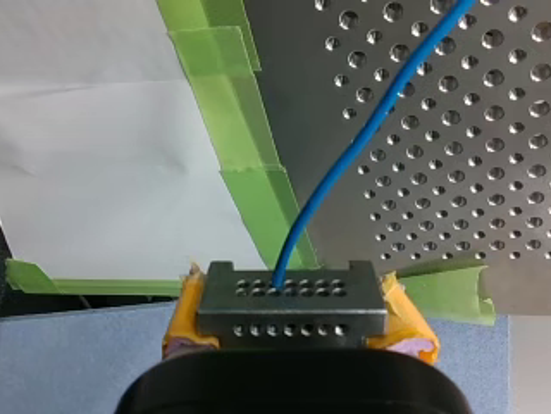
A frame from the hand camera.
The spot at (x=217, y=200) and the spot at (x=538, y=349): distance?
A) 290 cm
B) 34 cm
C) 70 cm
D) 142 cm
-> B)
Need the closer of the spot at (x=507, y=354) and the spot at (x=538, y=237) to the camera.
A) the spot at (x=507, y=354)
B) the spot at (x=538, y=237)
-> B)
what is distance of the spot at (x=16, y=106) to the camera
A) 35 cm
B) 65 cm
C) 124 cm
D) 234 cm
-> A)
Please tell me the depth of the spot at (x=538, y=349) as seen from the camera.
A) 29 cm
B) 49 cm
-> B)
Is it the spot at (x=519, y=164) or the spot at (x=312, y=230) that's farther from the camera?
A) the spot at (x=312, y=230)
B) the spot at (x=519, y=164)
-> A)
